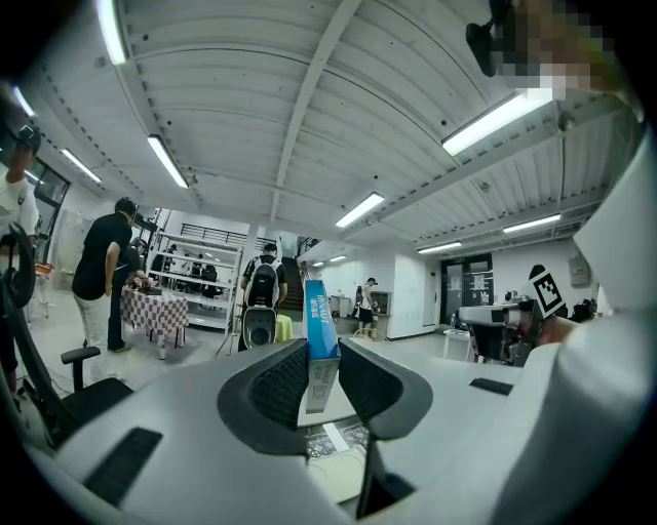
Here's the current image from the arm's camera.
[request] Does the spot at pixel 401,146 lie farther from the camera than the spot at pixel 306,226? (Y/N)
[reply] N
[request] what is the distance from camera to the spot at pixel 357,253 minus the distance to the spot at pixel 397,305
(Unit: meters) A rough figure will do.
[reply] 1.6 m
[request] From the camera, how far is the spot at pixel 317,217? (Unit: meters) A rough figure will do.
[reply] 3.7 m
